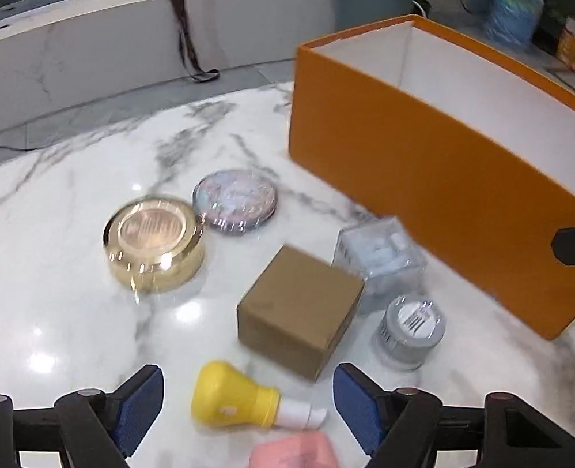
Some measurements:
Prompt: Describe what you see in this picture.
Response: Several small objects, including round tins, a brown block, a clear cube and a little yellow bottle, sit on a white marbled surface next to an orange-brown box, with dark gripper parts at the bottom edge.

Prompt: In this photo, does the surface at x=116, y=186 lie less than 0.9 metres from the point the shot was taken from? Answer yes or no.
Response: yes

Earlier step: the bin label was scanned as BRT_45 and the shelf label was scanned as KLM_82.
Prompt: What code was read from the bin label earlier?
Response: The bin label was read as BRT_45.

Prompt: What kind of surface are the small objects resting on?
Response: A white marble-patterned tabletop

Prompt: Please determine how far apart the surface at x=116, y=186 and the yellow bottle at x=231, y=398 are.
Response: About 0.238 metres.

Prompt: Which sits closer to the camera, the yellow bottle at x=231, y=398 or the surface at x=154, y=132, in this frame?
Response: Should be the yellow bottle at x=231, y=398.

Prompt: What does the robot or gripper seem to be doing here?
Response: Possibly picking up small objects

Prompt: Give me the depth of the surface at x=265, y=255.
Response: 0.323 metres from the camera.

